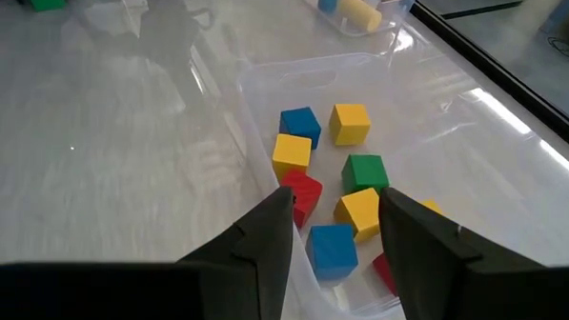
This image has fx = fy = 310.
Query: Is the green block seen at 363,173 less than 10 in from the gripper's fingertips?
Result: yep
Query: Estimate the straight-line distance from the gripper tips to the small yellow block seen at 293,147. Answer in a sentence.
Result: From the end effector fingertips to the small yellow block seen at 293,147 it is 6.2 in.
Query: What's the straight-line gap from fingertip to the red block seen at 306,187? Answer in a sentence.
Result: The red block seen at 306,187 sits 5.1 in from the gripper's fingertips.
